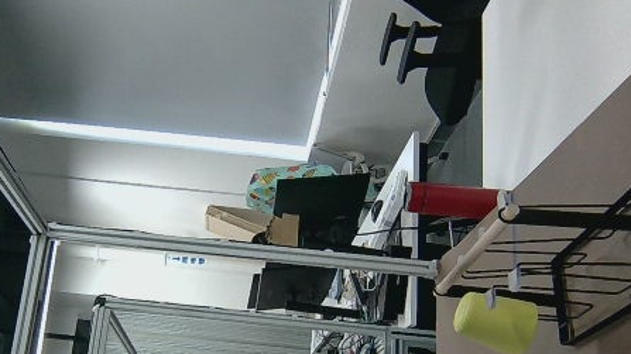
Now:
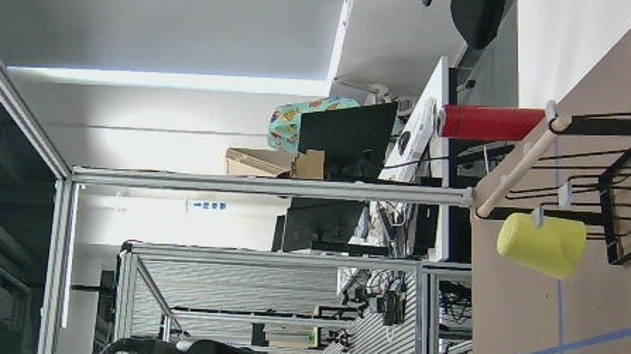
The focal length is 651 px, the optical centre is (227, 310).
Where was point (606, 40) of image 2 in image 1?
[561, 130]
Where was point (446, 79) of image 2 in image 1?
[417, 154]
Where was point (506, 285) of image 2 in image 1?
out of view
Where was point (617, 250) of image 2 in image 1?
[568, 331]
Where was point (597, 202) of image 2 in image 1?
[549, 286]
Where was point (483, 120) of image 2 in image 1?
[447, 197]
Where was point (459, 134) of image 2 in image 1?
[424, 210]
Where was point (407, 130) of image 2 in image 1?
[380, 199]
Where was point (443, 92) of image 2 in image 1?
[414, 167]
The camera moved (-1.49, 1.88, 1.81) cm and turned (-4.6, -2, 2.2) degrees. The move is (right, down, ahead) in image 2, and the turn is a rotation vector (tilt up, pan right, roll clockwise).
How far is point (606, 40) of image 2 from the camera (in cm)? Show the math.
Match in image 1: (561, 130)
Lens distortion: small
With the camera's turn undone = (561, 130) rotated by (4.6, 2, -2.2) degrees = (591, 54)
Shift in x = 591 - 606 = -15 px
Pixels from centre = 591 - 227 = 364 px
Depth = (focal length * move right - pixels from centre * move ahead) / shift = (651 * (-1.49) - 364 * 1.81) / (-15) = (-969.99 - 658.84) / (-15) = -1628.83 / (-15) = 108.6 cm
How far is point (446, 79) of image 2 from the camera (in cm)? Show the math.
Match in image 1: (417, 154)
Lens distortion: small
With the camera's turn undone = (417, 154) rotated by (4.6, 2, -2.2) degrees = (439, 88)
Shift in y = 88 - 79 = 9 px, too small to triangulate
Depth by eye ≈ 215.2 cm
